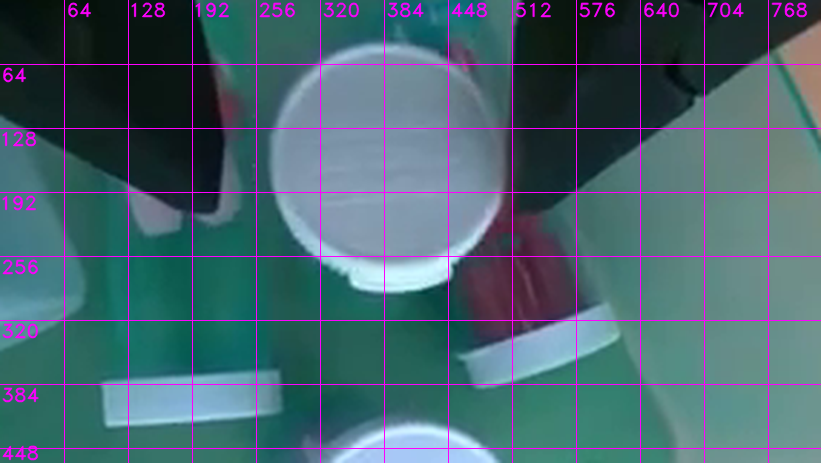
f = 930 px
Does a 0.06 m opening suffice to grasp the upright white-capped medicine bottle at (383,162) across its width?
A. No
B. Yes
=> B
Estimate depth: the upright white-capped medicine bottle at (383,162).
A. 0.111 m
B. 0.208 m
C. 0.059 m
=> A
